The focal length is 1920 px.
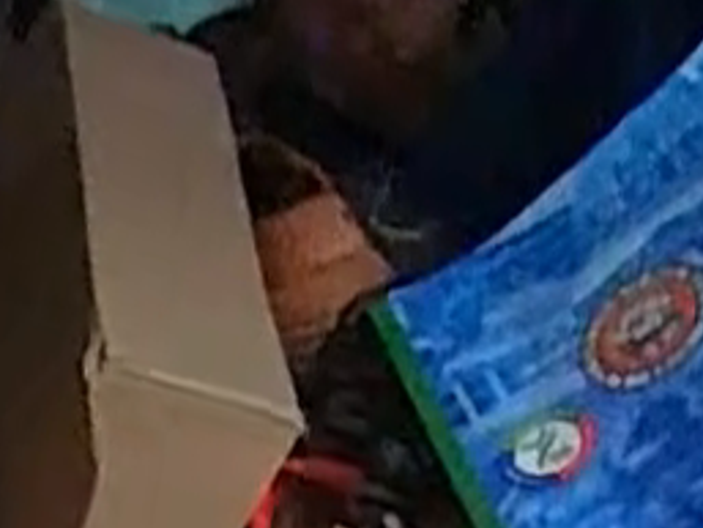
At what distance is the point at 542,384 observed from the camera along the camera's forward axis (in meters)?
0.633

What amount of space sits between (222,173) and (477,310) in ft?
0.390

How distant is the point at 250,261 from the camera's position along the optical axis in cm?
69.5

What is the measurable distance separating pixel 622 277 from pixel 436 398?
7.5 cm

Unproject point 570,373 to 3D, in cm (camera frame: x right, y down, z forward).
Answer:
(7.1, 3.5, 61.9)

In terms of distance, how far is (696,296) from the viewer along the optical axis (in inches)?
24.01

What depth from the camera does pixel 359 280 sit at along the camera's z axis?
2.311ft

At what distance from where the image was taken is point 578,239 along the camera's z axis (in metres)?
0.649

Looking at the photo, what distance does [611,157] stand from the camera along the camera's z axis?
2.197 feet

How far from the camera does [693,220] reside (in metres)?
0.638

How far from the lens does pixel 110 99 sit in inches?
29.96

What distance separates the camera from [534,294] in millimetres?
658

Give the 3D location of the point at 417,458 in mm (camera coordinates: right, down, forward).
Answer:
(21, 62, 607)

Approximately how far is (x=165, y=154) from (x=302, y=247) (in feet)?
0.249

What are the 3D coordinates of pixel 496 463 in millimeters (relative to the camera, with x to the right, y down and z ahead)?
(46, 63, 607)
